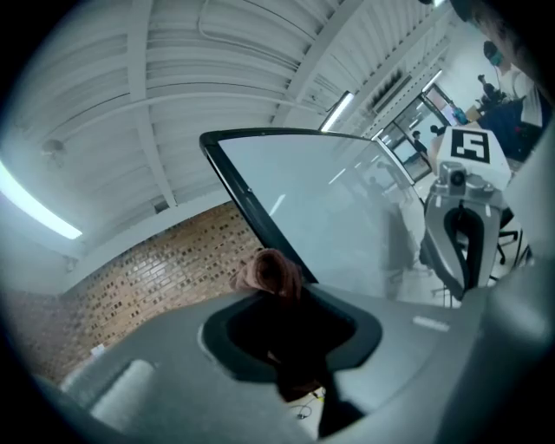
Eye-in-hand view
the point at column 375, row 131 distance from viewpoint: 9 feet
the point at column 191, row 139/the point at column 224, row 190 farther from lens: The point at column 224, row 190
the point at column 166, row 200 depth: 4 feet
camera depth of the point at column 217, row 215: 5 feet
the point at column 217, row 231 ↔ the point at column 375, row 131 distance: 14 feet
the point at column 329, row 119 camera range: 5 feet
